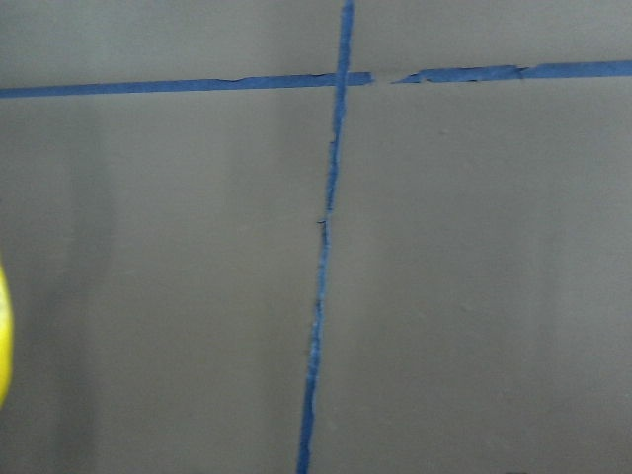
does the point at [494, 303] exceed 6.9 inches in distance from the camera yes
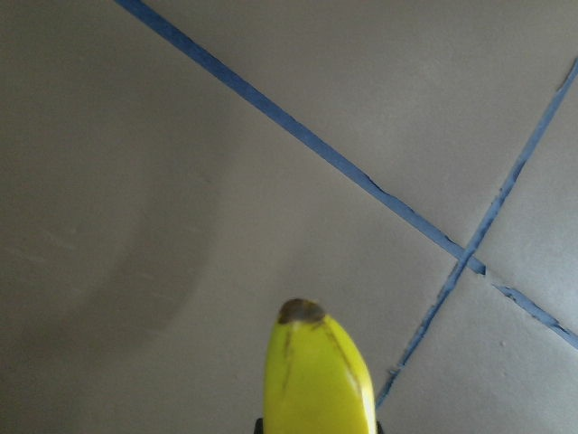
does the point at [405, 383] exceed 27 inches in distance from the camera no
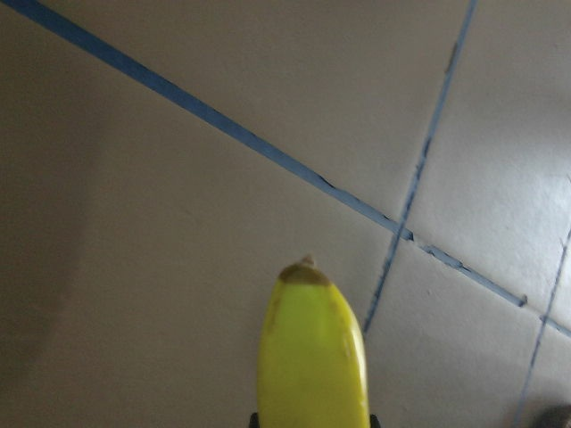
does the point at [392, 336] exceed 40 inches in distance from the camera no
